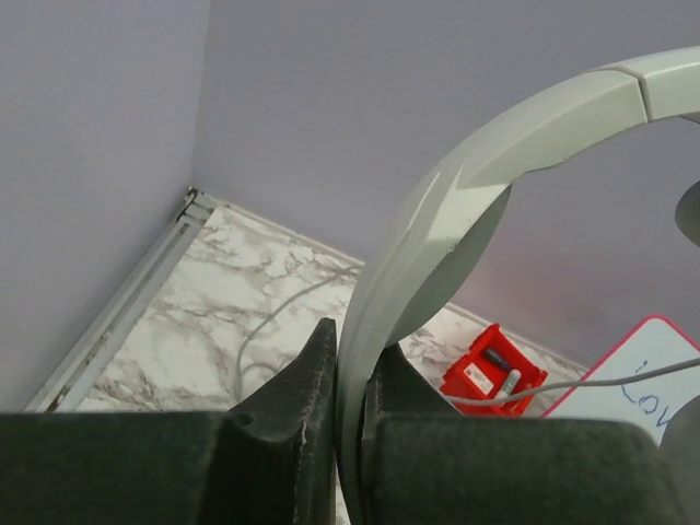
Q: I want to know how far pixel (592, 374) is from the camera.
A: about 72.2 centimeters
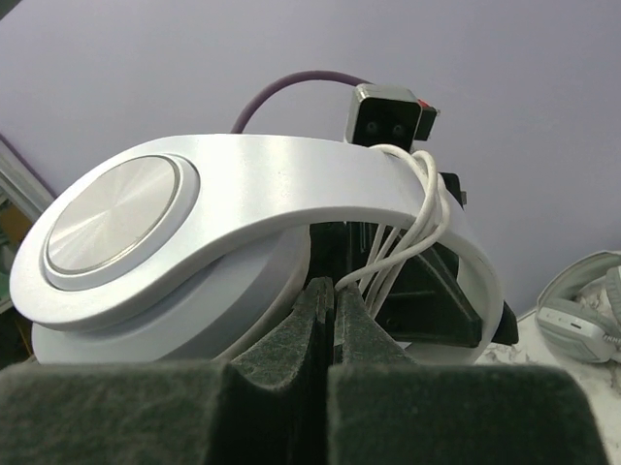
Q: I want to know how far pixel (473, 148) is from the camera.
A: about 69.4 centimeters
